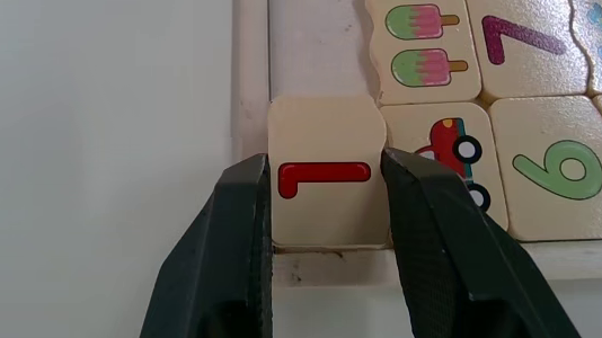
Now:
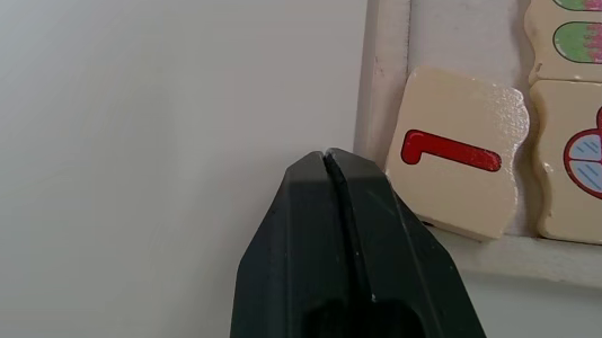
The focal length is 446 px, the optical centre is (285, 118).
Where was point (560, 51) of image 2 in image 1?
[397, 78]
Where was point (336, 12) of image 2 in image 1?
[203, 60]
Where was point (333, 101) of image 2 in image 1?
[207, 147]
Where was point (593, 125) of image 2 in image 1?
[428, 142]
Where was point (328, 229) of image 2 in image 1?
on the gripper
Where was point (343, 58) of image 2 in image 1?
[213, 103]
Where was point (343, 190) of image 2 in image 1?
on the gripper
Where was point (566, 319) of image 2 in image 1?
hidden
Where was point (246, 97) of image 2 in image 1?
[125, 152]
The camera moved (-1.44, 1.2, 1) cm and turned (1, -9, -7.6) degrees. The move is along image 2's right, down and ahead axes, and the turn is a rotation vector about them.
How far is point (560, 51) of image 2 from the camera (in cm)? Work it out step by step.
Same point in image 1: (397, 78)
Lens distortion: small
Without the rotation = (397, 78) rotated by (-1, 9, 7.6) degrees = (479, 105)
Parallax in x = 479 − 560 = -81 px
Pixels from centre = 479 − 285 = 194 px
Depth = (focal length × move right − pixels from centre × move ahead) ÷ parallax = (446 × (-1.44) − 194 × 1) ÷ (-81) = (-642.24 − 194) ÷ (-81) = -836.24 ÷ (-81) = 10.3 cm
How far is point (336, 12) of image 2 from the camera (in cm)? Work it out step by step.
Same point in image 1: (203, 60)
Lens distortion: small
Without the rotation = (203, 60) rotated by (-1, 9, 7.6) degrees = (282, 63)
Parallax in x = 282 − 336 = -54 px
Pixels from centre = 282 − 285 = -3 px
Depth = (focal length × move right − pixels from centre × move ahead) ÷ parallax = (446 × (-1.44) − (-3) × 1) ÷ (-54) = (-642.24 − (-3)) ÷ (-54) = -639.24 ÷ (-54) = 11.8 cm
